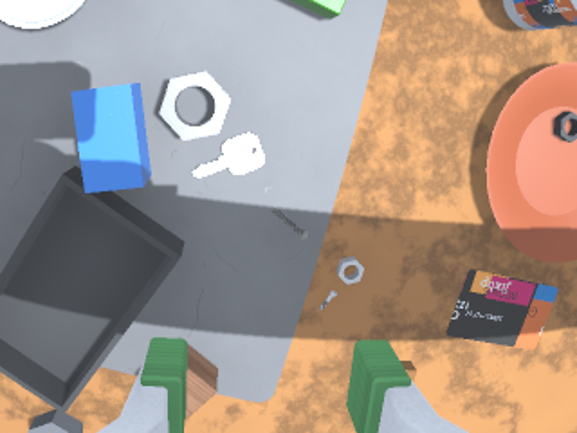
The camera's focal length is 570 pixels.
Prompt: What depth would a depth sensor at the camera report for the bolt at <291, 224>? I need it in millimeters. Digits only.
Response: 374

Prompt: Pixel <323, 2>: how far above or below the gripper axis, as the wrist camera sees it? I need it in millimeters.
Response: up 95

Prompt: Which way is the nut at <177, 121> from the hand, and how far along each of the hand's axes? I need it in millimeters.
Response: left 35, up 23 and forward 259

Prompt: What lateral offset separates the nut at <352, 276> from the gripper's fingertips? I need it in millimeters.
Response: right 82

